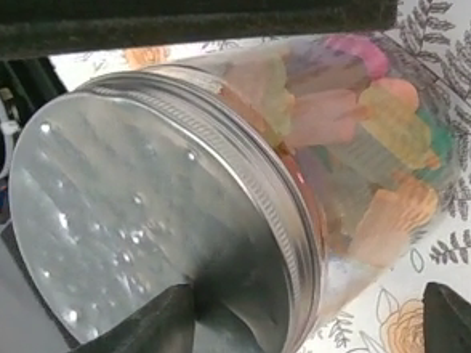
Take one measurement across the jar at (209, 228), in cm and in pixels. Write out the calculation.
Actual size ≈ 13.0 cm
Edge pixels: (28, 265), (454, 179)
Apparent size = √((454 - 28)² + (265 - 179)²) = 435 px
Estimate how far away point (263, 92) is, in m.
0.15
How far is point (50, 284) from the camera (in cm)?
16.8
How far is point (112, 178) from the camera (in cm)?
14.6
